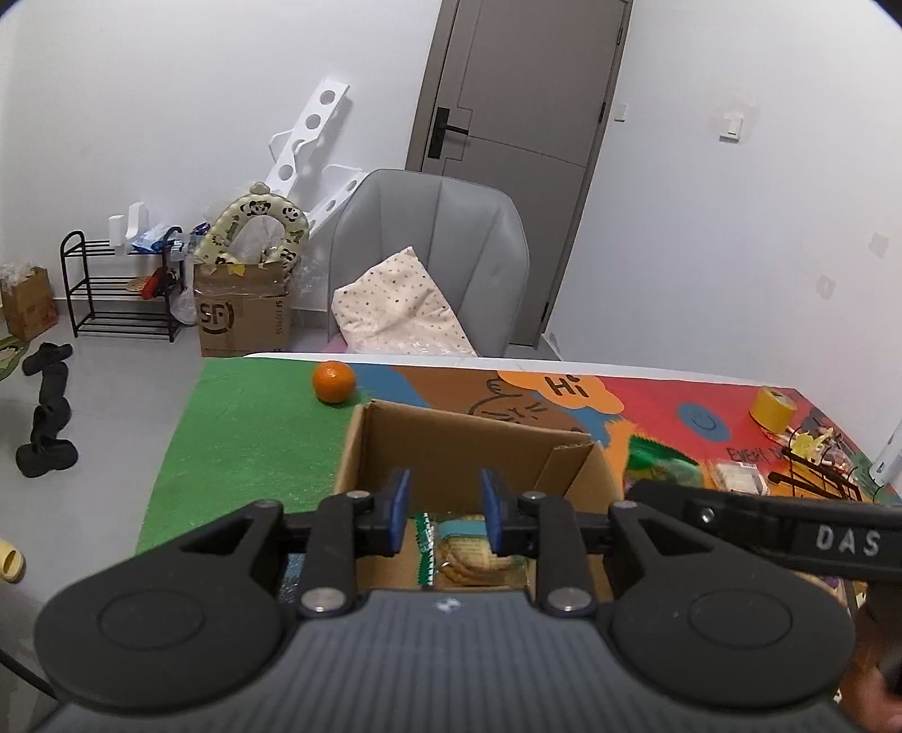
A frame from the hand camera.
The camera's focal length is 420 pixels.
depth reading for the orange:
0.396 meters
the orange - width:
0.043 meters
Euclidean the cardboard box at <242, 301>–the orange at <333, 378>:
1.342 meters
